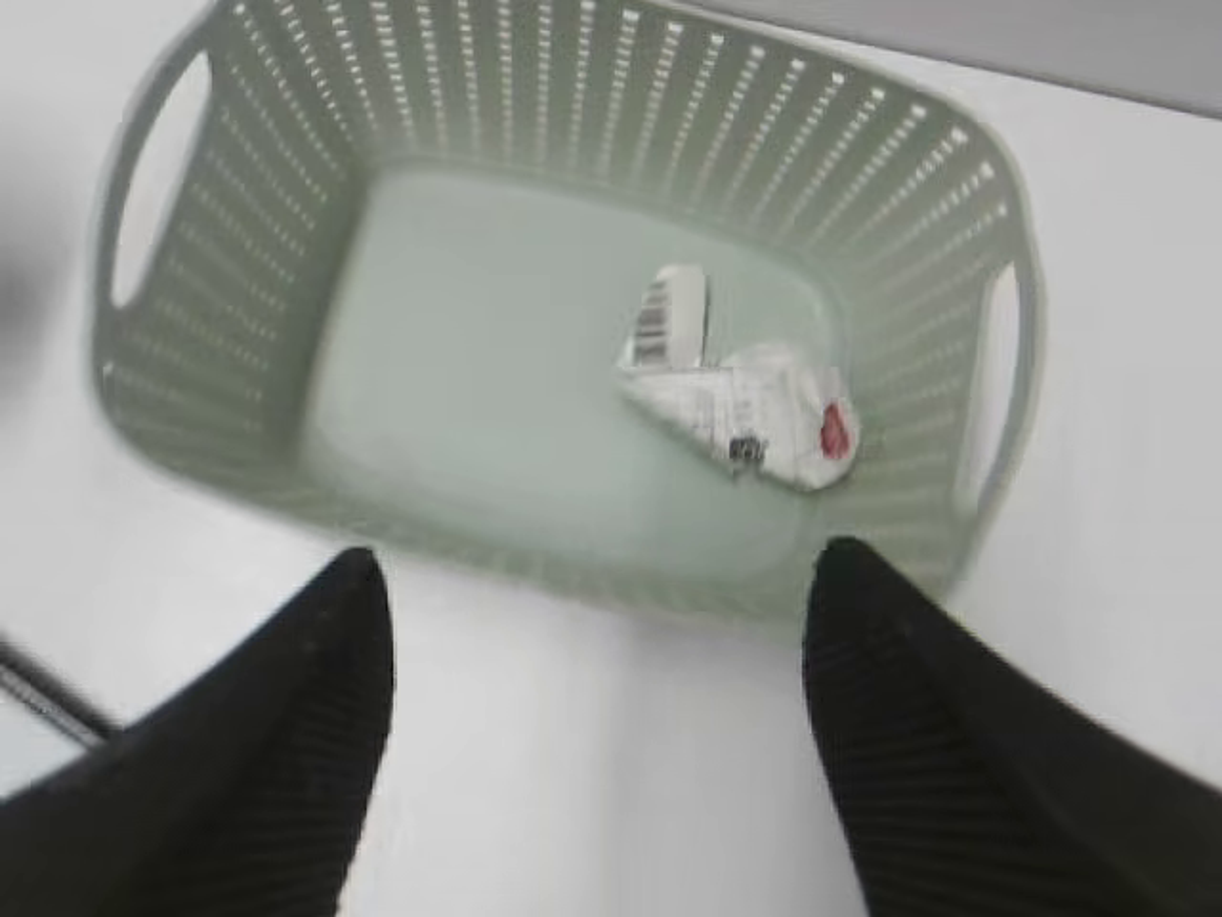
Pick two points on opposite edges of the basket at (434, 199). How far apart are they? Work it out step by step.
Actual size: about 29.8 cm
Opposite edges: (115, 163), (1029, 411)
Size in the image = sqrt((1029 - 115)^2 + (411 - 163)^2) = 947 px
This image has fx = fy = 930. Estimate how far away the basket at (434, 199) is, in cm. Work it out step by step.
Distance = focal length * actual size / size in the image = 930 * 29.8 / 947 = 29.3 cm
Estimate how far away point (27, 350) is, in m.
0.279
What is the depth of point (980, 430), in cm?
30.4
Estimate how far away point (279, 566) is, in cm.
27.6
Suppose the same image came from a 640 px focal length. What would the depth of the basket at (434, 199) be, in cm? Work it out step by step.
Distance = focal length * actual size / size in the image = 640 * 29.8 / 947 = 20.1 cm
